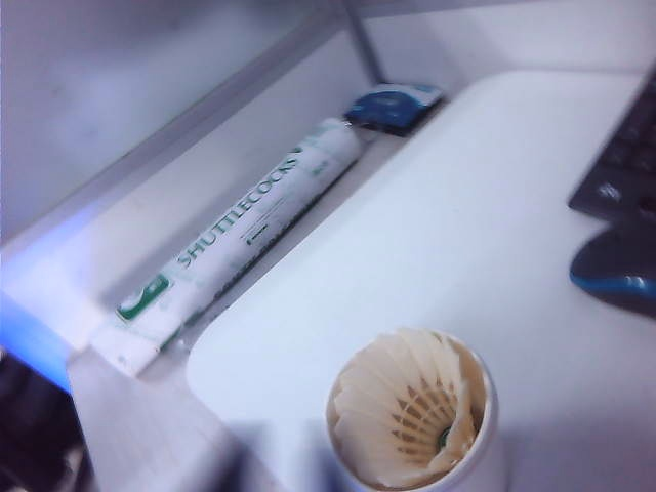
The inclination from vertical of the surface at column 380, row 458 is 50 degrees.
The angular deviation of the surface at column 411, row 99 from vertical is 84 degrees.
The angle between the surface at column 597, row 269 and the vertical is 59 degrees.
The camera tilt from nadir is 53 degrees.
